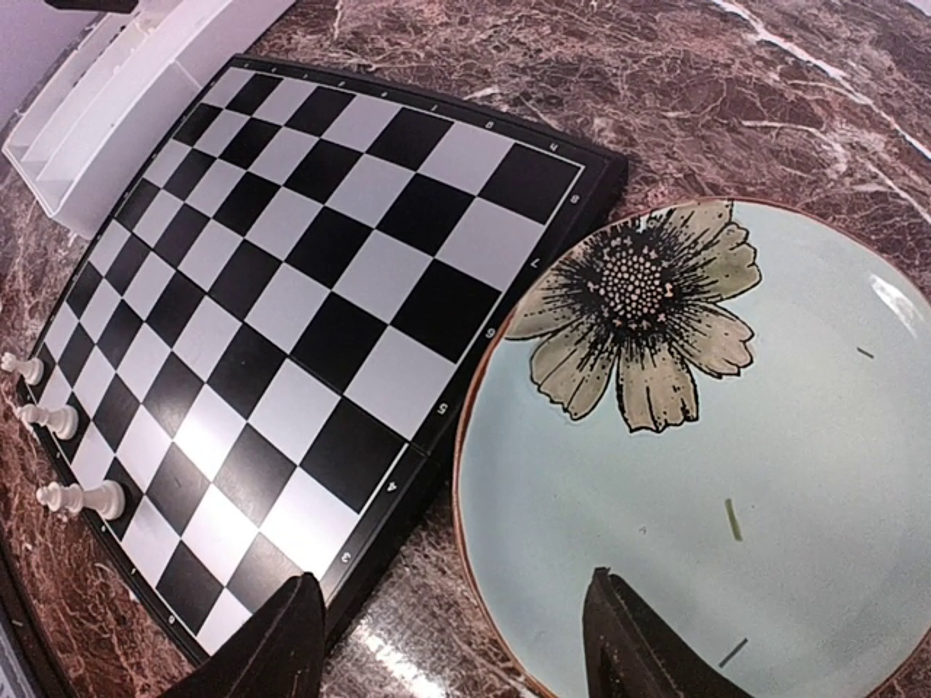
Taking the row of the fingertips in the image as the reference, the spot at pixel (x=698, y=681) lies below it.
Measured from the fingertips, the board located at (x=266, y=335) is 0.15 m away.
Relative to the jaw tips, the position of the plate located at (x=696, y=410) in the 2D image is higher.
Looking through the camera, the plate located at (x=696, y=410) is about 0.16 m away.
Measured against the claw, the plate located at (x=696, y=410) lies right.
